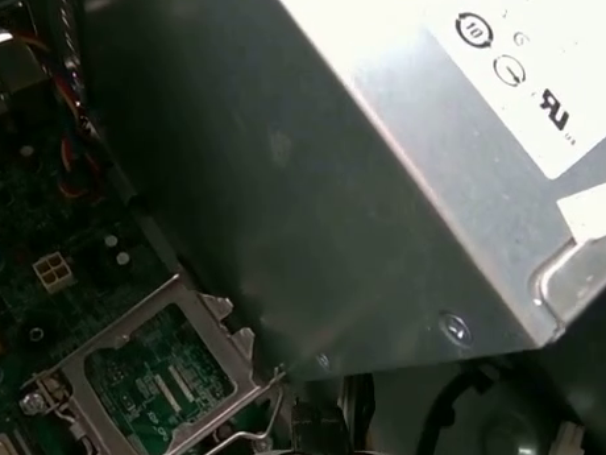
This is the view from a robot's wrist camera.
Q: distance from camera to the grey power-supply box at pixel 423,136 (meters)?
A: about 0.071m
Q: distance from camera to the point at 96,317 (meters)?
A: about 0.180m
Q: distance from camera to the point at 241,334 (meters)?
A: about 0.176m
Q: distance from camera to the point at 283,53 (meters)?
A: about 0.077m
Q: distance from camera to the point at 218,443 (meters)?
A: about 0.174m
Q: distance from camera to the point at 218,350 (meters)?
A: about 0.184m
